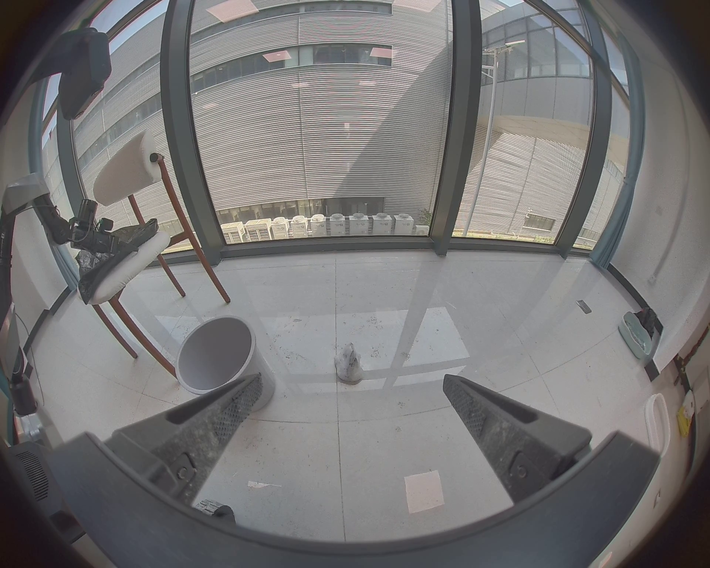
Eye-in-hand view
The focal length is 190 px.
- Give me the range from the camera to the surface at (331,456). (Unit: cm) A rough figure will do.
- 41 centimetres
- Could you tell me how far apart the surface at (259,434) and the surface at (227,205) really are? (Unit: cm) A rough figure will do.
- 119 centimetres
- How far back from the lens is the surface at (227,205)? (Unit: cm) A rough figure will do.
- 99 centimetres
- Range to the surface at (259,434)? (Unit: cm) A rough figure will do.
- 43 centimetres
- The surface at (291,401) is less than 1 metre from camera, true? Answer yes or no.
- yes
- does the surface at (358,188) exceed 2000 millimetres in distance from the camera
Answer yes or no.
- no
